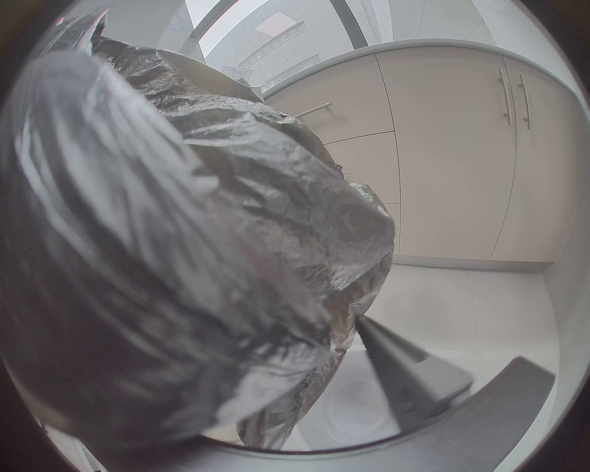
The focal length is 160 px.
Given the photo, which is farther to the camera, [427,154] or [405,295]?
[405,295]

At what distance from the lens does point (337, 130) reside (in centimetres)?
40.9

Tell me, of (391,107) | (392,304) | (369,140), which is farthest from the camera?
(392,304)

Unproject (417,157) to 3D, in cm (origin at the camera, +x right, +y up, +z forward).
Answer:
(33.4, 21.4, 33.9)

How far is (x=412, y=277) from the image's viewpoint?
56.2 centimetres

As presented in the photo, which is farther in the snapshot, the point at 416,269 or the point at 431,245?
the point at 416,269

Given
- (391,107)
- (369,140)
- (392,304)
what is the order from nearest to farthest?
(391,107) → (369,140) → (392,304)

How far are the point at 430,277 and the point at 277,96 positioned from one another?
880 mm

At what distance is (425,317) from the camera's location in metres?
0.414

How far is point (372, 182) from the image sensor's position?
45.4 centimetres

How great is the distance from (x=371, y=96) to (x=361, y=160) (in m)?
0.185

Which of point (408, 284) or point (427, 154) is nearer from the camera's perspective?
point (427, 154)

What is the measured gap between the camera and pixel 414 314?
1.451 feet

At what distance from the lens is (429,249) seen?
18.25 inches

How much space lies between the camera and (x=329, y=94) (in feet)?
1.138

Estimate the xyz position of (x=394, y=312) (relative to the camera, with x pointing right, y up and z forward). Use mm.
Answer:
(358, -275, 484)

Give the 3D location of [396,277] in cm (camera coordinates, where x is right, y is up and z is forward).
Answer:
(43.5, -17.5, 59.7)

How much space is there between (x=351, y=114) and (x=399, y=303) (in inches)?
25.56

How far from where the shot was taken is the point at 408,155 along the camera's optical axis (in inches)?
13.74

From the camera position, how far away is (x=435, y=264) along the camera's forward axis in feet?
1.734

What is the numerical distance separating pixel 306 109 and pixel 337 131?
11.8 centimetres

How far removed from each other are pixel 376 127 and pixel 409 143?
0.319 feet

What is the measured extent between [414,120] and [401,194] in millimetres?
214
